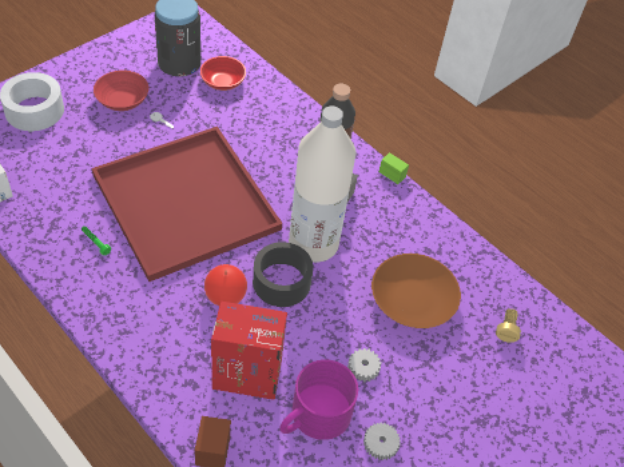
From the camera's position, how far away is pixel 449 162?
281.5 centimetres

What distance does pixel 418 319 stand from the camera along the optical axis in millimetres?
1360

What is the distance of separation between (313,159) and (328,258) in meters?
0.244

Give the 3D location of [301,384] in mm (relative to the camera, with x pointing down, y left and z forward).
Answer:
(226, 16, 1237)

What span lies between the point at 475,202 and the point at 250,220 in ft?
4.636

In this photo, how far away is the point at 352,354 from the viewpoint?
4.257 feet

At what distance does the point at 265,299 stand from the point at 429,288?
278 mm

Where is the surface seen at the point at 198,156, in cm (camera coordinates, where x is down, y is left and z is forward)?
(-14.3, 21.2, 153.9)

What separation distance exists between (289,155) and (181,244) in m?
0.290

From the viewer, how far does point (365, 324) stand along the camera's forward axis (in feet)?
4.432

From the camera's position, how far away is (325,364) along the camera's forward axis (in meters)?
1.224

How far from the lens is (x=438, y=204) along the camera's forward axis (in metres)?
1.521

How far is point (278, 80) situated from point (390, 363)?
66.9 cm

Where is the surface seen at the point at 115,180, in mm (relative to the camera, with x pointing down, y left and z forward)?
(-95, 355, 1486)

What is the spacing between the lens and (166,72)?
1.663 metres

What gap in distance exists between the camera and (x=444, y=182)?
275.7 centimetres

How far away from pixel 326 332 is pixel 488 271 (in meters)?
0.313

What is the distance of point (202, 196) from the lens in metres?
1.481
